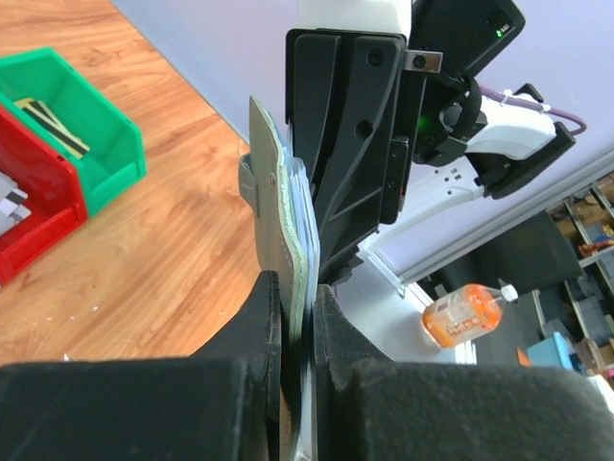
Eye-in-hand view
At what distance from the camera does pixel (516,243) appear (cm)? Approximately 267 cm.
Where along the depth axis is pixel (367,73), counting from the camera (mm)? I'd say 194 mm.
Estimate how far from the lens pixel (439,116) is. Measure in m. About 0.31 m from the camera.
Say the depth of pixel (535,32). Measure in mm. Pixel (535,32) sits about 679 mm away.
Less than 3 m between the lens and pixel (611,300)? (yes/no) no
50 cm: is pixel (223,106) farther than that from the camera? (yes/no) yes
